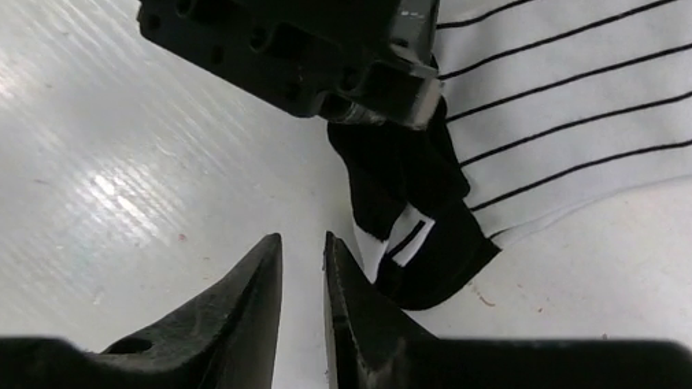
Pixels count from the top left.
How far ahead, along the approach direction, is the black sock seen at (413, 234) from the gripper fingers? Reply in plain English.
Projected onto the approach axis, the distance from the fingertips to the black sock seen at (413, 234) comes to 0.027 meters.
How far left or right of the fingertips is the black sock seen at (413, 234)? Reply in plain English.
The sideways correction needed to align the end effector with the black sock seen at (413, 234) is 0.038 meters right.
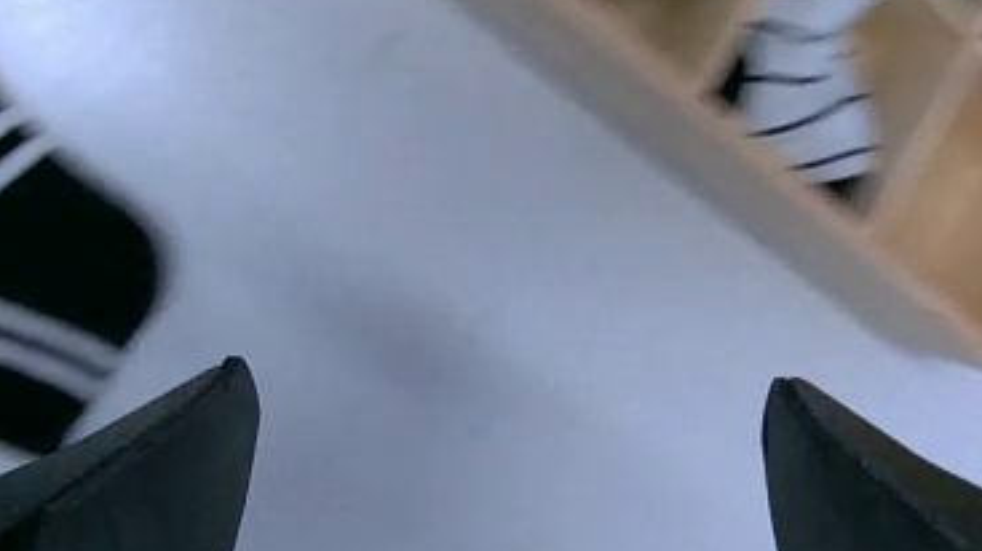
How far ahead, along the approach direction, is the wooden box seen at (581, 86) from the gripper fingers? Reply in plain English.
Projected onto the approach axis, the distance from the fingertips to the wooden box seen at (581, 86) comes to 0.164 meters.
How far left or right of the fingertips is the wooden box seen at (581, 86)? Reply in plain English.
The sideways correction needed to align the end effector with the wooden box seen at (581, 86) is 0.013 meters right.
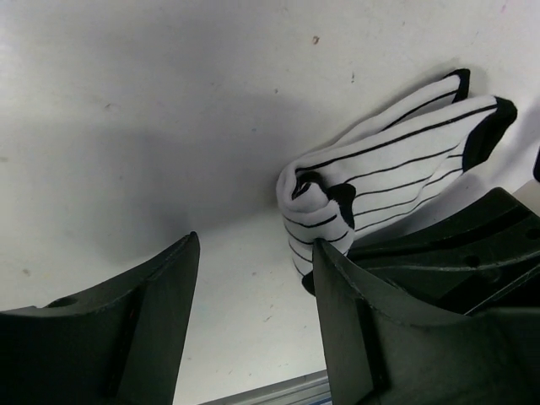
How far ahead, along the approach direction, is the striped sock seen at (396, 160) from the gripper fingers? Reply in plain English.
Projected onto the approach axis, the distance from the fingertips to the striped sock seen at (396, 160) comes to 0.043 meters.
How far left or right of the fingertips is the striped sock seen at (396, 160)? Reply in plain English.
The sideways correction needed to align the end effector with the striped sock seen at (396, 160) is 0.070 meters right.
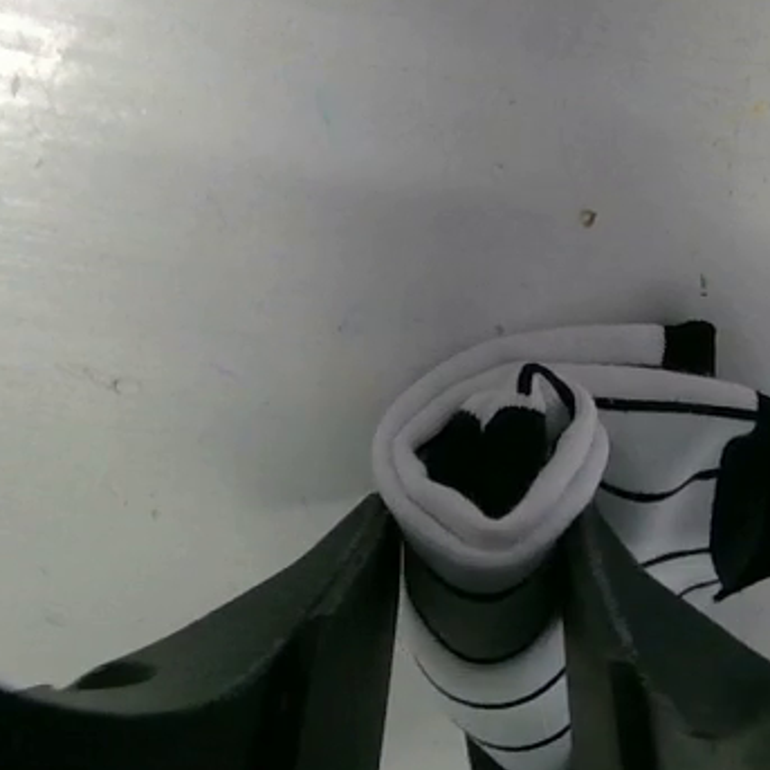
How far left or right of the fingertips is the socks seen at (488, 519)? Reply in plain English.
The sideways correction needed to align the end effector with the socks seen at (488, 519) is 0.002 meters right.
